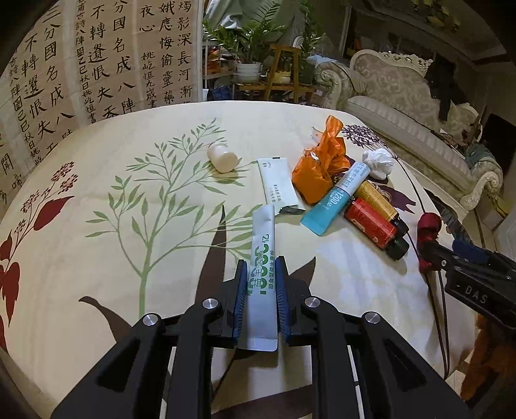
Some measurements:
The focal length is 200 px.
[request] Would the small white bottle seen at x=223, y=156 make it through a 1 centimeter-wide passage?
a) No b) Yes
[reply] a
[request] nearer the camera? the pale sachet seen at x=277, y=183 or the floral tablecloth seen at x=129, y=258
a) the floral tablecloth b) the pale sachet
[reply] a
[request] If I drew a straight line from the pale sachet seen at x=277, y=183 to the floral tablecloth seen at x=129, y=258, how long would it be?
a) 25.8 centimeters b) 15.1 centimeters c) 5.2 centimeters d) 8.9 centimeters
[reply] b
